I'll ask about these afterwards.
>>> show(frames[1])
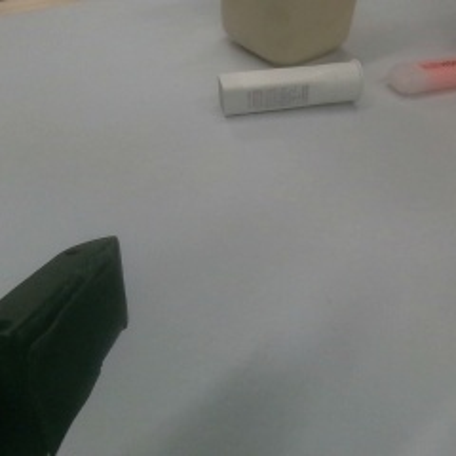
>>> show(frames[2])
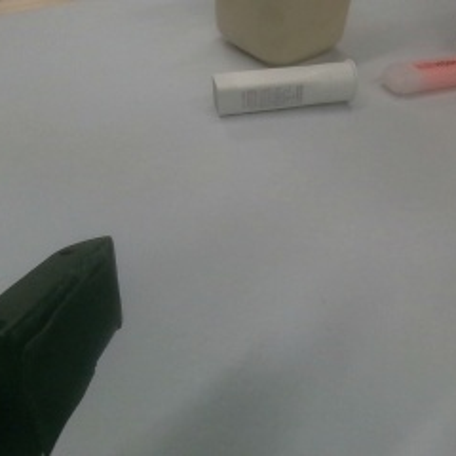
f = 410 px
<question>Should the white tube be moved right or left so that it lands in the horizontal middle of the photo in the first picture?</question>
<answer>Left.</answer>
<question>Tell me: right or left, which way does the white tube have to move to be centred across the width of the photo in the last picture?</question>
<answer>Left.</answer>
